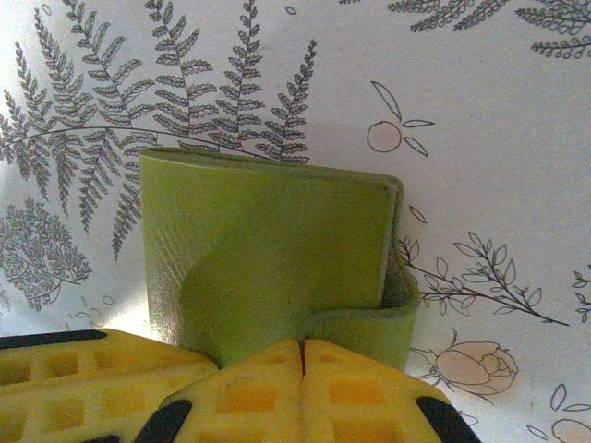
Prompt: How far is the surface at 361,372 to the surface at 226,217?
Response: 0.049 m

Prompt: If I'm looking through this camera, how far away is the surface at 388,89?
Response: 0.088 m

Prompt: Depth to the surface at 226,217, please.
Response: 0.092 m

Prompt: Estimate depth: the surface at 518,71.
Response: 0.076 m

